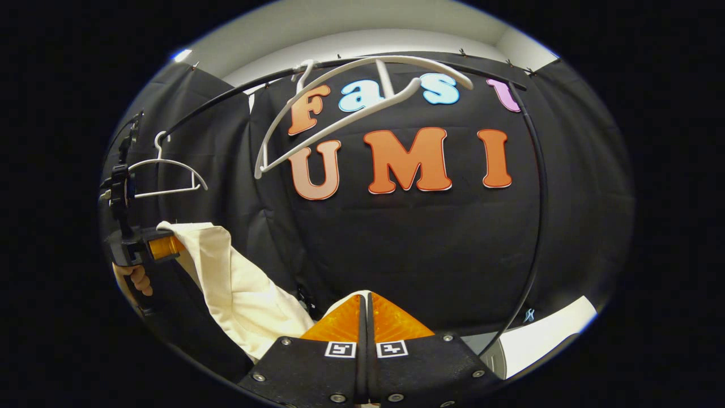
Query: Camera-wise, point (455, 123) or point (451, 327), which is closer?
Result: Point (455, 123)
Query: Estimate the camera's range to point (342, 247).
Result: 39.0 in
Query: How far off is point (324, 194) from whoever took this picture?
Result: 37.5 in
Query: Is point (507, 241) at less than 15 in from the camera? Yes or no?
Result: No
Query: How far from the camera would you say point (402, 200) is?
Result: 33.7 in
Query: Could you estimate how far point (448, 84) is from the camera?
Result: 27.8 in
